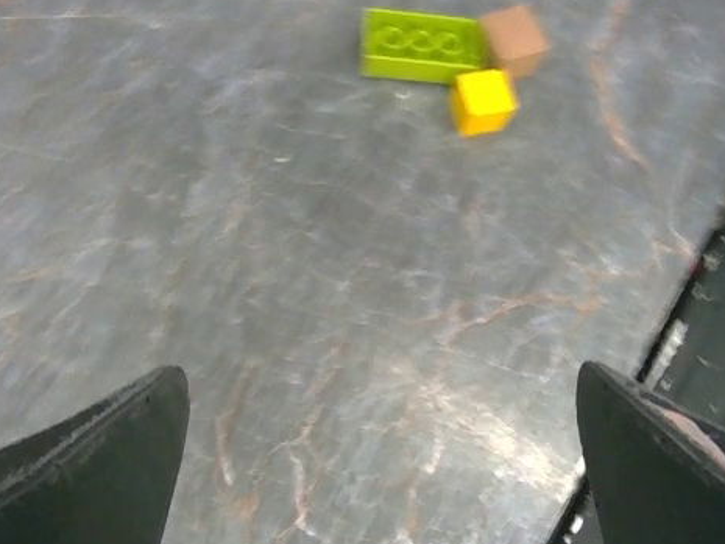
<question>Estimate the camera's range to the brown cube at <515, 38>.
1: 0.735m 2: 0.375m 3: 1.438m 4: 0.192m</question>
<answer>2</answer>
<question>Jaw opening for the brown cube at <515, 38>?
1: 0.011m 2: 0.007m 3: 0.032m 4: 0.019m</question>
<answer>3</answer>
<question>Could you estimate how far the small yellow cube at <484, 102> is from the camera?
1: 0.203m 2: 0.366m</question>
<answer>2</answer>
<question>Find the distance between the lime-green studded toy brick at <421, 45> and the brown cube at <515, 38>.
1: 0.052m 2: 0.033m</question>
<answer>1</answer>
